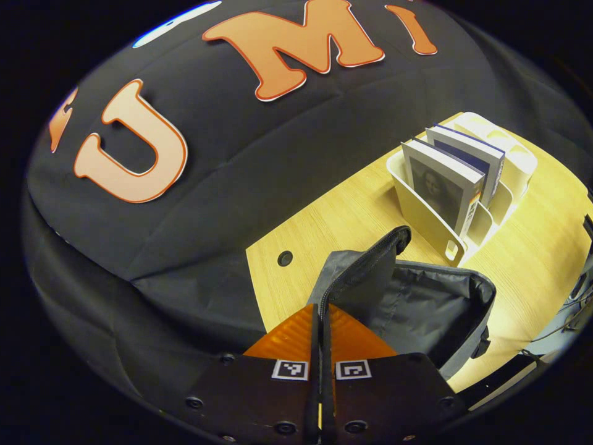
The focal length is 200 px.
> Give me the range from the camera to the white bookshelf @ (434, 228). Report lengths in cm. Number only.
32.6
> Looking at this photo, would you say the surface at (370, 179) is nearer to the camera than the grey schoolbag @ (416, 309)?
No
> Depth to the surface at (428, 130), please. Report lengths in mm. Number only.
289
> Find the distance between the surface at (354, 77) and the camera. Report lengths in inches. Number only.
13.7
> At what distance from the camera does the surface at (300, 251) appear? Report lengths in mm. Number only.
584
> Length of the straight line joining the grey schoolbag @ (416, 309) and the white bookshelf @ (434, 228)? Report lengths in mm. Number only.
189
